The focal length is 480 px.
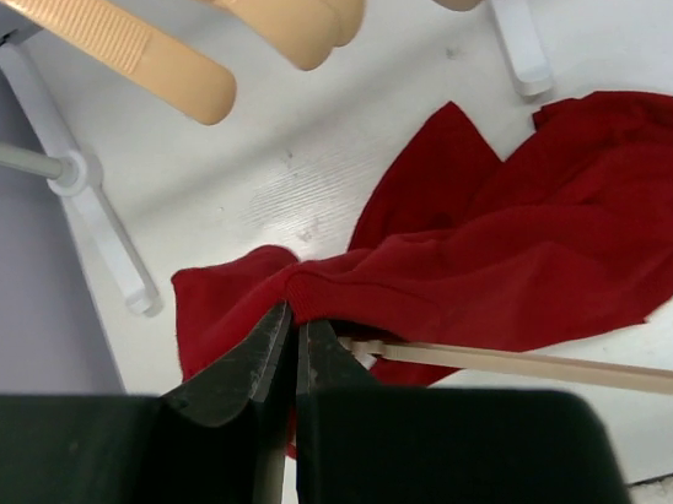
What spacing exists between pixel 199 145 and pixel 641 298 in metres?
0.466

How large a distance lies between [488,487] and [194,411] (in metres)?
0.049

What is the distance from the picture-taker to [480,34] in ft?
1.574

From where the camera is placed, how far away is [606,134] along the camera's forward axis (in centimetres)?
44.0

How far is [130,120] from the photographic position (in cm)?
55.7

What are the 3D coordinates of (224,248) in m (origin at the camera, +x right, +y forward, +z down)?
(-0.125, 0.530, -0.004)

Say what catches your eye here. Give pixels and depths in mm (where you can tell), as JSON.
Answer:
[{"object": "t-shirt", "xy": [515, 239]}, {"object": "rail stand", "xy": [109, 245], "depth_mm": 536}, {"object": "hanger", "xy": [527, 366]}]

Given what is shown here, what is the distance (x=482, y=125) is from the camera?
0.477 m

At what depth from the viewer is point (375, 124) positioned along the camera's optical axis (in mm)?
499

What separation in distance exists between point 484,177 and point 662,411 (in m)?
0.264

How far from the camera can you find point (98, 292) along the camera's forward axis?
56.3cm

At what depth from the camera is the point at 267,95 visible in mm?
523

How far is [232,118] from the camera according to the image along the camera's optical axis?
1.741ft

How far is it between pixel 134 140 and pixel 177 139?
5.7 centimetres

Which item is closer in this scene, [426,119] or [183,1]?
[426,119]

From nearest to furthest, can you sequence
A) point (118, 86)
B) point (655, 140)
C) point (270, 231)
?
point (655, 140) → point (270, 231) → point (118, 86)

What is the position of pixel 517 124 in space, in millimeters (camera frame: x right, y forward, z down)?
(174, 471, -123)

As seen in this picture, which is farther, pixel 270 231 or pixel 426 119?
pixel 270 231
